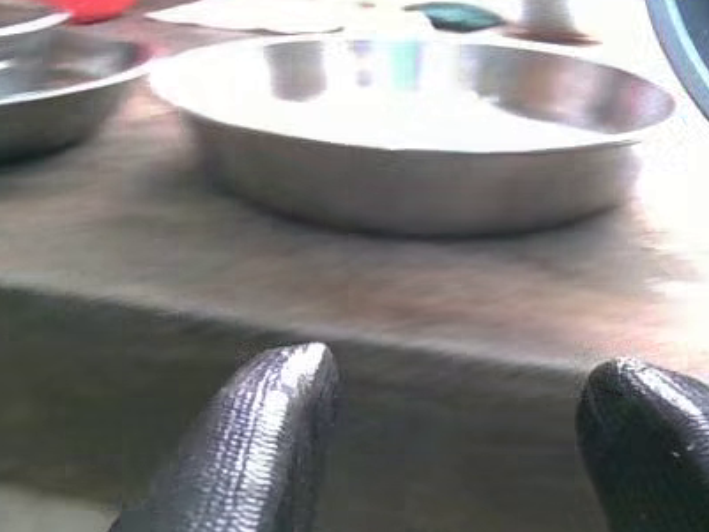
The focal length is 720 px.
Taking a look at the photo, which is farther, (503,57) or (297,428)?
(503,57)

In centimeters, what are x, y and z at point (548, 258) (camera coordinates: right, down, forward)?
(5.8, -0.2, 21.0)

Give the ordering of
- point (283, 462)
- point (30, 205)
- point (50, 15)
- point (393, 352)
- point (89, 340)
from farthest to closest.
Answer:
point (50, 15) → point (30, 205) → point (89, 340) → point (393, 352) → point (283, 462)

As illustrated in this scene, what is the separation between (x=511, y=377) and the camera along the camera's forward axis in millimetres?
161

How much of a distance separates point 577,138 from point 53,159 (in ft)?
0.667

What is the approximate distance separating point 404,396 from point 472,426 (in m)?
0.018

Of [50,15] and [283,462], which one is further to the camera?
[50,15]

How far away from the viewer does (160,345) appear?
18.5 cm

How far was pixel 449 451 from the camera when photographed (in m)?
0.172

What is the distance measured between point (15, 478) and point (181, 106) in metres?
0.125

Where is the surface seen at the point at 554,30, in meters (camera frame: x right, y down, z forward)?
(0.156, -0.183, 0.562)

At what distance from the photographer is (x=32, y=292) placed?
191 millimetres

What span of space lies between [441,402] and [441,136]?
16.5 cm

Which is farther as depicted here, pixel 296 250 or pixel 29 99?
pixel 29 99

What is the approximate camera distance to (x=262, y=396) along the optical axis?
78 millimetres

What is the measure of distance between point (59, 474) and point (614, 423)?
0.184 meters

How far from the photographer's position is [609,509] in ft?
0.285

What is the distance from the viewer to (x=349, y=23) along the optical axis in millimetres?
594

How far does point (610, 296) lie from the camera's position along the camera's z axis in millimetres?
191

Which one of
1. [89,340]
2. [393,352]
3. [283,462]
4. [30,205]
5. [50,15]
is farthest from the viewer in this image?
[50,15]

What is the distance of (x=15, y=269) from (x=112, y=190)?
6.2 centimetres

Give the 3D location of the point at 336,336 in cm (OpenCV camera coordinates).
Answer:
(-0.4, 1.7, 17.1)

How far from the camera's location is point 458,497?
7.03 inches
